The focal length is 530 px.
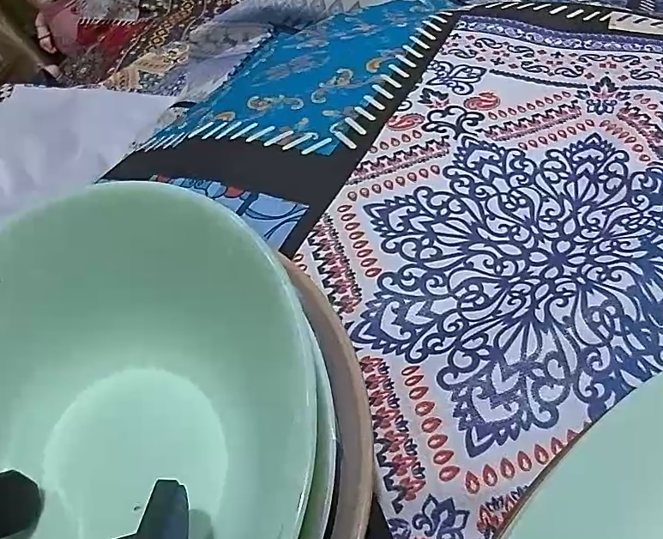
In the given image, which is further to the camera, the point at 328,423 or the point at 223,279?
the point at 223,279

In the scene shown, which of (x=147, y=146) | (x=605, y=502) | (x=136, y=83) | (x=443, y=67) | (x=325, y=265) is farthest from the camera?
(x=136, y=83)

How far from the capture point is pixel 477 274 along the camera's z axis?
0.17 m

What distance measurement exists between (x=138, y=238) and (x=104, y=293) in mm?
23

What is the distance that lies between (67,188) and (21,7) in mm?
1191

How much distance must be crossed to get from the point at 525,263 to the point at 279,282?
9.6 centimetres

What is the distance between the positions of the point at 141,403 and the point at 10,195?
0.52 m

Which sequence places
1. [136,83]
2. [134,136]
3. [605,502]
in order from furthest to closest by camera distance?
[136,83] > [134,136] > [605,502]

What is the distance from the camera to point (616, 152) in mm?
191

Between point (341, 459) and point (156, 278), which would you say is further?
point (156, 278)

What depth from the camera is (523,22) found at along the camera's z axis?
0.881 feet

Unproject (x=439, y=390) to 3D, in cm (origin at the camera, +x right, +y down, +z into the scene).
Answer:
(3.2, 3.4, 15.1)

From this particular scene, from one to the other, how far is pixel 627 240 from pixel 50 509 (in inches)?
8.20

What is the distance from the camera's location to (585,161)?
0.19 metres

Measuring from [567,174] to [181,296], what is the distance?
0.15 metres

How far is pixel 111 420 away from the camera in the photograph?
14.8 cm

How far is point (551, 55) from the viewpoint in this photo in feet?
0.80

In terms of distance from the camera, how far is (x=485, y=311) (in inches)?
6.42

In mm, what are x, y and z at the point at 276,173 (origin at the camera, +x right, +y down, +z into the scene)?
(-23, -42, 228)

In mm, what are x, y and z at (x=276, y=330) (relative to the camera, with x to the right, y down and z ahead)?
(-12, 13, 115)

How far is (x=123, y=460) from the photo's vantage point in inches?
5.54

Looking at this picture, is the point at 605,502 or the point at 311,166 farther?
the point at 311,166

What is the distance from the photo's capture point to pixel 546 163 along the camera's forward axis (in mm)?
199
